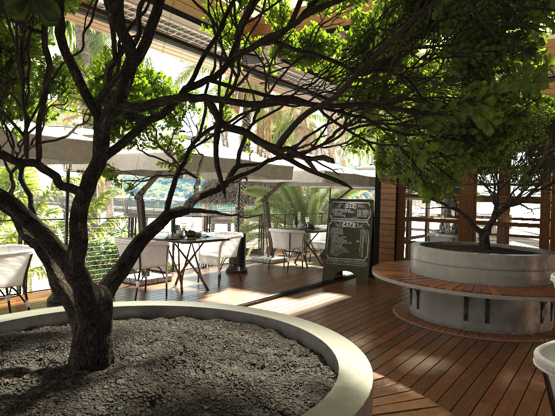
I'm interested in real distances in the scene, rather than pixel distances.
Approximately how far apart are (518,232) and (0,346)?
26.9 ft

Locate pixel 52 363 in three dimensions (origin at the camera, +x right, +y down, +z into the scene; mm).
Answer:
(-712, 521, 1518)

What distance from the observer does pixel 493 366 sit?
4.09 m

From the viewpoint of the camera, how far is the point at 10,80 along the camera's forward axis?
229cm

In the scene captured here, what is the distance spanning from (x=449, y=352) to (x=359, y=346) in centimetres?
82

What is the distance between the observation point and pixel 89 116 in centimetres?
230

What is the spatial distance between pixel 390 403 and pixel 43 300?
5281 mm

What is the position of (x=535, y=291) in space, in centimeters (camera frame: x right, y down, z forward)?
(259, 93, 482)

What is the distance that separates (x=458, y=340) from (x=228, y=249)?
3.77 m

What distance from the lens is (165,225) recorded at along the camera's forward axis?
1.78m

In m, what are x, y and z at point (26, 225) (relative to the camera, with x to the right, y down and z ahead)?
(-0.78, 0.08, 1.48)

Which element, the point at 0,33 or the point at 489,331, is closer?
the point at 0,33

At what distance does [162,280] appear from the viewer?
7.48 m

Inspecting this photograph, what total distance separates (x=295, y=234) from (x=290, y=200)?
8072 millimetres

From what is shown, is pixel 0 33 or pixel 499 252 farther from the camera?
pixel 499 252

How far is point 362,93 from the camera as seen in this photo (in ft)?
6.94

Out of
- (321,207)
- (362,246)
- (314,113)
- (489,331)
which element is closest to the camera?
(489,331)

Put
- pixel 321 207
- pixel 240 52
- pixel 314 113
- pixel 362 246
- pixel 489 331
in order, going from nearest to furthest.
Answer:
pixel 240 52 → pixel 489 331 → pixel 362 246 → pixel 321 207 → pixel 314 113

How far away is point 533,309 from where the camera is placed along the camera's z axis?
509 cm

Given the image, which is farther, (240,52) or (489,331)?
(489,331)

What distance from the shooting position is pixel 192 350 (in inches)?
65.0

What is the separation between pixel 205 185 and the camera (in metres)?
27.4

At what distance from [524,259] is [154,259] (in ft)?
14.5
